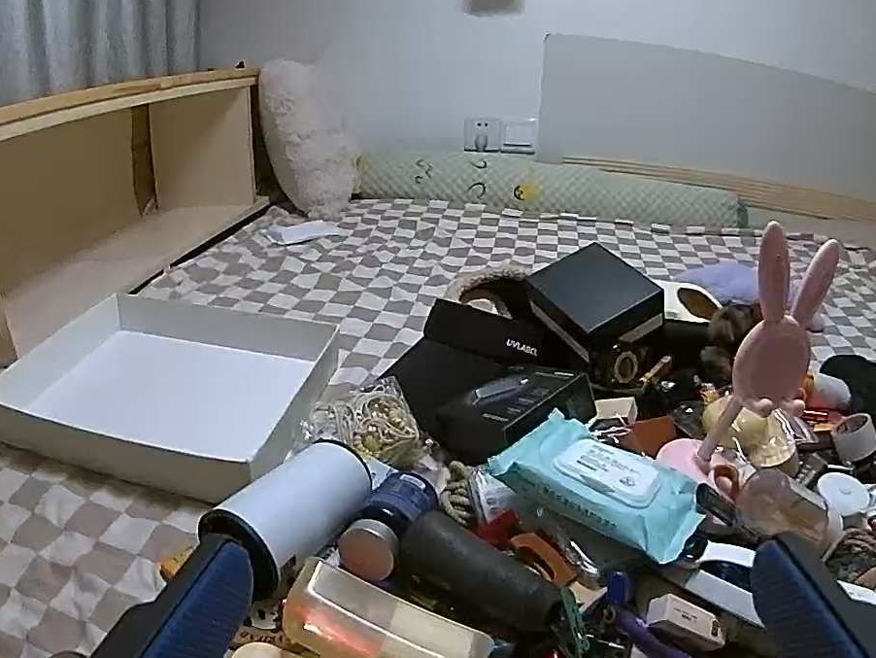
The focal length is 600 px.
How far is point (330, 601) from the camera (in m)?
0.300
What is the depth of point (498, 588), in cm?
33.4
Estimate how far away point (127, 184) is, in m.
1.004
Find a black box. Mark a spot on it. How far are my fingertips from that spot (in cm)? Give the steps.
Where the fingertips would meet: at (495, 523), depth ≈ 13.1 cm
Black box: at (591, 300), depth ≈ 56.6 cm
Ahead = object depth − fingertip depth = 56.6 − 13.1 = 43.5 cm
Right of the fingertips ≈ 9.2 cm
Down from the fingertips ≈ -9.9 cm
Distance = √(ahead² + right² + down²) = √(43.5² + 9.2² + (-9.9)²) = 45.6 cm
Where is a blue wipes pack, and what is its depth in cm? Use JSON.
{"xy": [619, 493], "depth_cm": 38.1}
